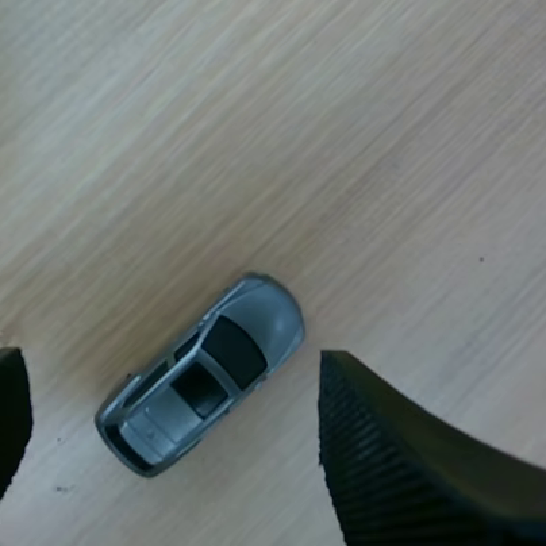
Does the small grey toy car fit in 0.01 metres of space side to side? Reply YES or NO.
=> NO
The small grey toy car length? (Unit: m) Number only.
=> 0.066
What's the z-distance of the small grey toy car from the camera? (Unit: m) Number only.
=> 0.140
